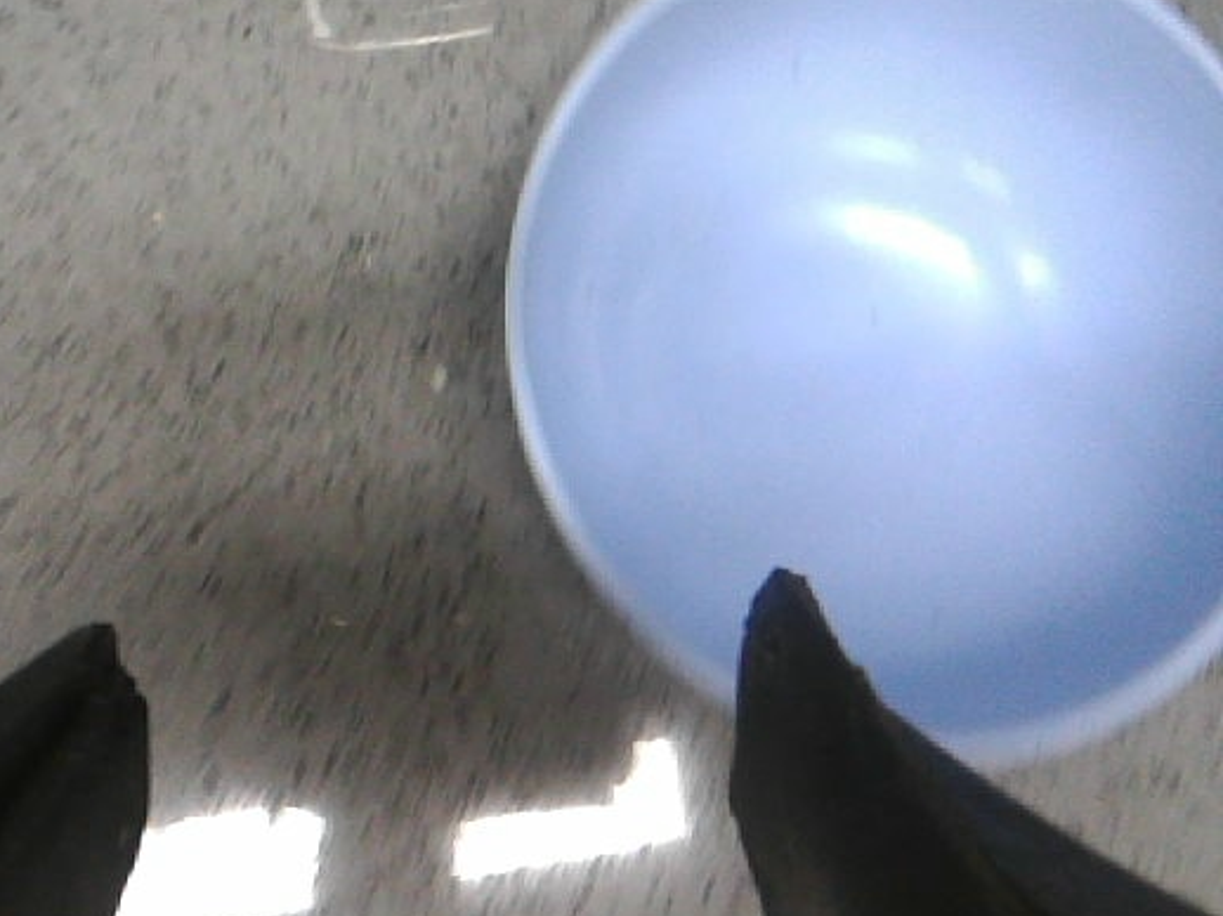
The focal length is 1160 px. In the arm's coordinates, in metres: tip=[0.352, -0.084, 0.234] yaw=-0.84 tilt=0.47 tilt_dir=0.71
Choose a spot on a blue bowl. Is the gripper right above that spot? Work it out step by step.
Blue bowl: at (870, 249)
Spot straight below the gripper: (442, 698)
Error right in the image ≈ 0.083 m
Error up in the image ≈ 0.092 m
Image right, in the arm's axes = (cos(yaw), sin(yaw)) = (cos(-0.84), sin(-0.84)) = (0.667, -0.745)
Image up, in the arm's axes = (-sin(yaw), cos(yaw)) = (0.745, 0.667)
Move = error right × image right + error up × image up = 0.083 × (0.667, -0.745) + 0.092 × (0.745, 0.667) = (0.124, 0.000) m
Goal = tip + move = (0.352, -0.084) + (0.124, 0.000) = (0.476, -0.084) m
Distance to move = √(0.124² + 0.000²) = 0.124 m
Lined up (within 0.02 m)? 0.124 ≥ 0.02, so no
